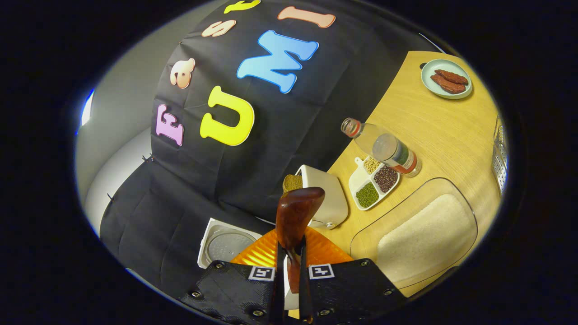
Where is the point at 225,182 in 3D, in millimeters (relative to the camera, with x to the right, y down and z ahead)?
(-431, 132, 902)

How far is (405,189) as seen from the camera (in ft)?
0.877

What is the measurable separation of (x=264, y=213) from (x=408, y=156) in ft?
3.287

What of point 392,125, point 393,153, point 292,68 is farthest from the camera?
point 292,68

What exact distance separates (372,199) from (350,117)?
0.453 meters

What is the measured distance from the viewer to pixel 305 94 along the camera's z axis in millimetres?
589

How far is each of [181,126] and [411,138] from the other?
3.744 ft

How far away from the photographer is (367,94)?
530 mm

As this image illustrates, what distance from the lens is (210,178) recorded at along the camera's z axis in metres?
0.897

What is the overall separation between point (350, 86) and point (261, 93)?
0.409m

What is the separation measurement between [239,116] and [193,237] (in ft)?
3.525

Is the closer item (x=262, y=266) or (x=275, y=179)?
(x=262, y=266)

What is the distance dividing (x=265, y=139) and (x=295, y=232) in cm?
68.9

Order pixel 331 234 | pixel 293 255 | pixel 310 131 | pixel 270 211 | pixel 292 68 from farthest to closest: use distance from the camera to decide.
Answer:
1. pixel 270 211
2. pixel 310 131
3. pixel 292 68
4. pixel 331 234
5. pixel 293 255

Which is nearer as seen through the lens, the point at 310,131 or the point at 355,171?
the point at 355,171

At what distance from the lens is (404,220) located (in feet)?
0.746

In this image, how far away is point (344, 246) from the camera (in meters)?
0.362

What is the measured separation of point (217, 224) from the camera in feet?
1.287

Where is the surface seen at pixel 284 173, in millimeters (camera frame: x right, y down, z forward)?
(-31, 59, 845)

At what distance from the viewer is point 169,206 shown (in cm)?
81.6

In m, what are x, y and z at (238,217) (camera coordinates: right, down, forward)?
(-0.407, 0.470, 1.034)

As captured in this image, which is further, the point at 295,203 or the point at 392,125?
the point at 392,125

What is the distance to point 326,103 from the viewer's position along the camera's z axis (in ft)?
1.961
